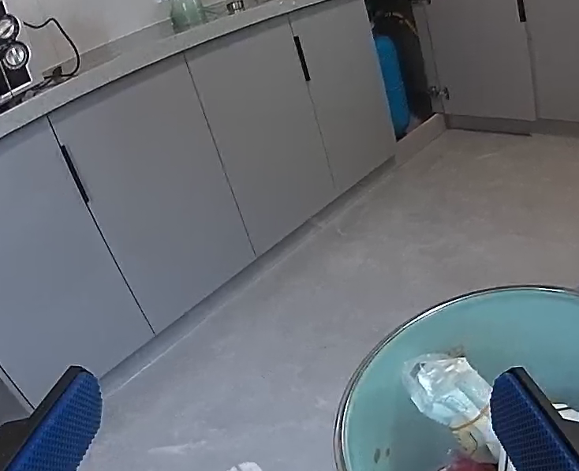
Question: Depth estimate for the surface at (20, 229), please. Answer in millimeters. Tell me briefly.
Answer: In this image, the depth of the surface at (20, 229) is roughly 997mm.

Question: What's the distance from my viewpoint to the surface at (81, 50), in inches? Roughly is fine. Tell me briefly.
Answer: The camera is separated from the surface at (81, 50) by 61in.

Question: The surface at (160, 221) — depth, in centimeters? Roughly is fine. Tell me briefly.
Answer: Relative to the camera, the surface at (160, 221) sits at a depth of 126cm.

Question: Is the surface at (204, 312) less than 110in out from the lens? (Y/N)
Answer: Y.

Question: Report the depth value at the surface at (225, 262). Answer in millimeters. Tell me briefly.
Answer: Relative to the camera, the surface at (225, 262) sits at a depth of 1450mm.

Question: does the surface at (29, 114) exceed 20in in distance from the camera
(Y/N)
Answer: Y.

